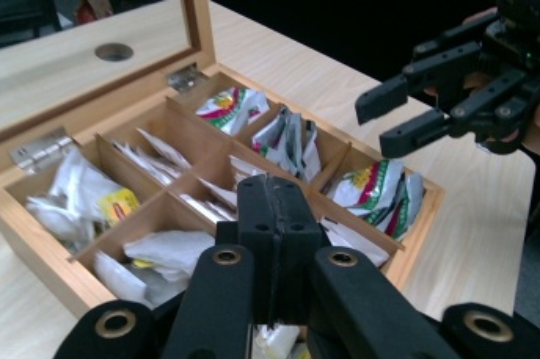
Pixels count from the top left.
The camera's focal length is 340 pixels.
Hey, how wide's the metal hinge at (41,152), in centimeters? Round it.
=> 2
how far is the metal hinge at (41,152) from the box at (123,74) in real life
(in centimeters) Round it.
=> 9
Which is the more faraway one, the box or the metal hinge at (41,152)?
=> box
